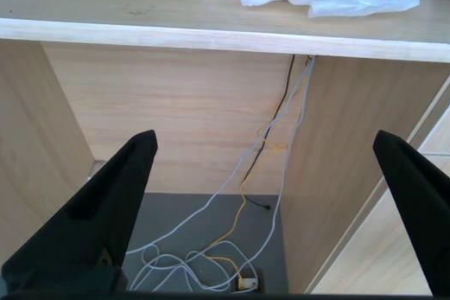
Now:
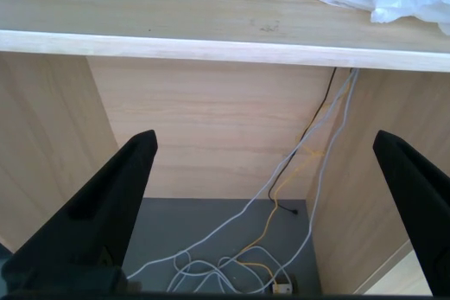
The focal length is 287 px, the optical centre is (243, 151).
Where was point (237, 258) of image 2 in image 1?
[205, 252]
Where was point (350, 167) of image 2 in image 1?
[308, 161]
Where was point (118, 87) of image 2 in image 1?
[79, 79]
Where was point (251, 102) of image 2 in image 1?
[212, 95]
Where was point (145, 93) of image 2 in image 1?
[106, 86]
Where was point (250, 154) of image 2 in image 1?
[217, 148]
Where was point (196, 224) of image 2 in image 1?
[166, 217]
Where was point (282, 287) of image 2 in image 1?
[247, 281]
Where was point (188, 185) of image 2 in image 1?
[160, 179]
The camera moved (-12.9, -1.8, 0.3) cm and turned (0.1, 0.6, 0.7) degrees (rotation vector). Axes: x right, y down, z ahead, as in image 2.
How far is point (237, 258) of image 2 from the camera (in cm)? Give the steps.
In image 1: (205, 252)
Lens distortion: small
Without the rotation = (205, 252) rotated by (-0.1, -0.6, -0.7) degrees = (203, 253)
Parallax in x = 203 - 237 = -34 px
Pixels from centre = 203 - 243 = -40 px
Depth = (focal length × move right - pixels from centre × move ahead) / parallax = (287 × (-12.9) - (-40) × 0.3) / (-34) = (-3702.3 - (-12)) / (-34) = -3690.3 / (-34) = 108.5 cm
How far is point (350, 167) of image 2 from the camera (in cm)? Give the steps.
In image 1: (308, 161)
Lens distortion: small
Without the rotation = (308, 161) rotated by (-0.1, -0.6, -0.7) degrees = (305, 161)
Parallax in x = 305 - 350 = -45 px
Pixels from centre = 305 - 243 = 62 px
Depth = (focal length × move right - pixels from centre × move ahead) / parallax = (287 × (-12.9) - 62 × 0.3) / (-45) = (-3702.3 - 18.6) / (-45) = -3720.9 / (-45) = 82.7 cm
